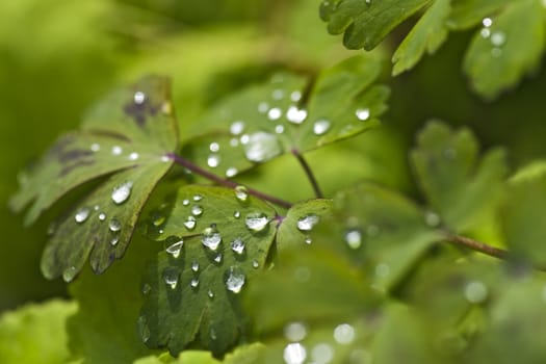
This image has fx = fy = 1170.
### If I'm looking through this camera, how far away is the plant stem at (226,181)?
About 169 millimeters

### Guess how far the dew drop at (262,147) is from the lens.
About 176 millimeters

### Are the camera and the small green leaflet at (96,155) separated by more than 280 millimeters? Write 1 for yes and 0 for no.
0

### How far is the point at (78,285) from where the picture was taken?
About 169 millimeters

### How far away from the viewer does the point at (446,205) sit?
About 164 millimeters

